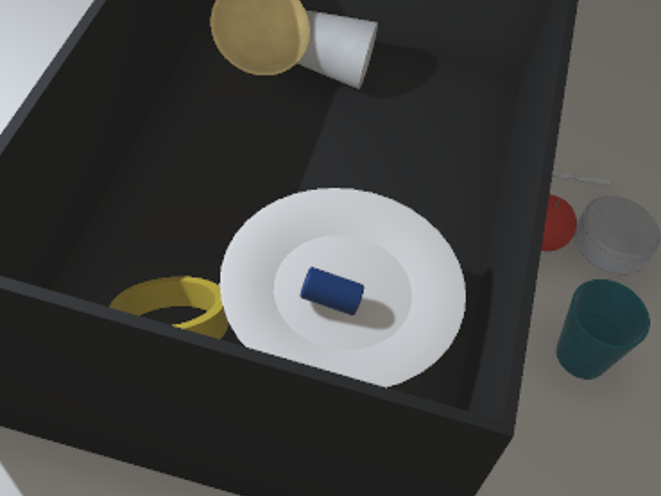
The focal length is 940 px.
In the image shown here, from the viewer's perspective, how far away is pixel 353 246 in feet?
2.731

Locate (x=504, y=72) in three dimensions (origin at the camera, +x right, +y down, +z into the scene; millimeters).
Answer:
(210, -212, 1123)

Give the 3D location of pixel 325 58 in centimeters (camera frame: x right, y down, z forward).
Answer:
(-0.5, -20.9, 103.5)

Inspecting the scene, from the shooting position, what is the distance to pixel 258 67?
1.015 meters

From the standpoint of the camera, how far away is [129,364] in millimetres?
652

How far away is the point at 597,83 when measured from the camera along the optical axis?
45.26 inches

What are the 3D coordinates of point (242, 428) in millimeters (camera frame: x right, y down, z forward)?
(-63, 130, 686)

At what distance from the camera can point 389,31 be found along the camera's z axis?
44.14 inches

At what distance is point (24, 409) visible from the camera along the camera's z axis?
754mm

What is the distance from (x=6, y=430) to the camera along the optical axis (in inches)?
31.14

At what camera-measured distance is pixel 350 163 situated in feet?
3.316

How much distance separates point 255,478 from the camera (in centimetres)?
74.9
